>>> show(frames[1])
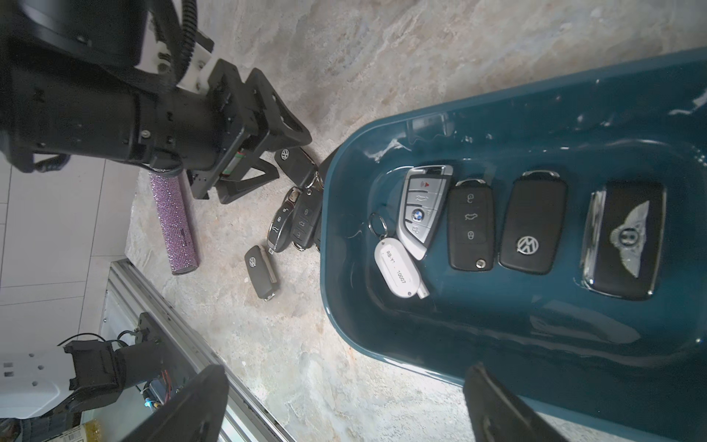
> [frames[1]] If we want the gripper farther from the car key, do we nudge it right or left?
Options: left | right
left
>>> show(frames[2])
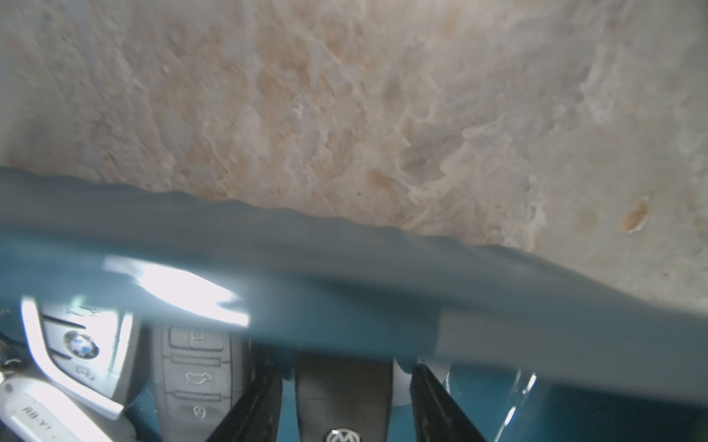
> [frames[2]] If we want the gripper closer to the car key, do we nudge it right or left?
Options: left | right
left
